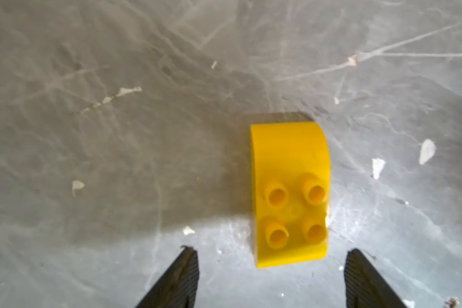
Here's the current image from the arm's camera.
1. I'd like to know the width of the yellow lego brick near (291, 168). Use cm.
3.2
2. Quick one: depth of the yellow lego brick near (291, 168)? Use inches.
4.0
